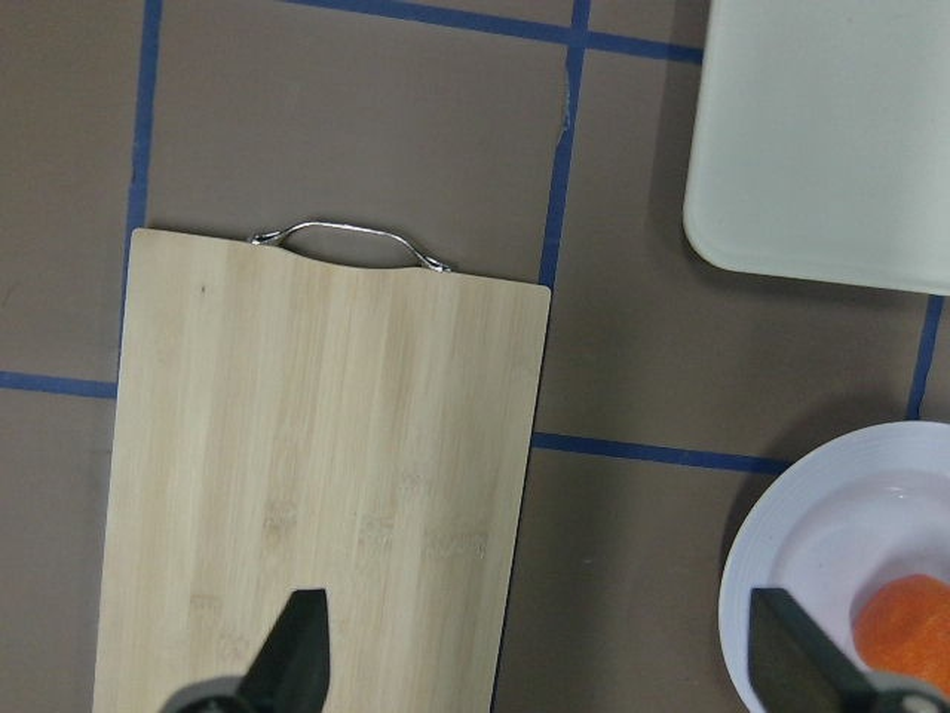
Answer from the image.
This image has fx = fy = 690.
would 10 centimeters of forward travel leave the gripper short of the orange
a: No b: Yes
b: Yes
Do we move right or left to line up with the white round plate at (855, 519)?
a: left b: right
b: right
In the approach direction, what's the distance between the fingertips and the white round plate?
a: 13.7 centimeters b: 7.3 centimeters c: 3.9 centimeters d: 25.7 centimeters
d: 25.7 centimeters
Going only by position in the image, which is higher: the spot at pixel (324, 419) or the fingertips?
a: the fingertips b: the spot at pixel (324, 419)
b: the spot at pixel (324, 419)
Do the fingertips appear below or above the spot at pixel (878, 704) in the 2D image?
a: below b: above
b: above
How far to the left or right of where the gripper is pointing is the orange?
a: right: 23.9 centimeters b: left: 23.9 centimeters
a: right: 23.9 centimeters
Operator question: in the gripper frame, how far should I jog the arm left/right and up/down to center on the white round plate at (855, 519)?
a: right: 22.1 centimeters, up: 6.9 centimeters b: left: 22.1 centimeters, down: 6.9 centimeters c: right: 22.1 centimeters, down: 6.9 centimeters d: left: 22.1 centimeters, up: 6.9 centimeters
c: right: 22.1 centimeters, down: 6.9 centimeters
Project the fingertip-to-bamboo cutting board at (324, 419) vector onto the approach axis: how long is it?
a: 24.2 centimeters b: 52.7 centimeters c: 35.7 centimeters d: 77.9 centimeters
a: 24.2 centimeters
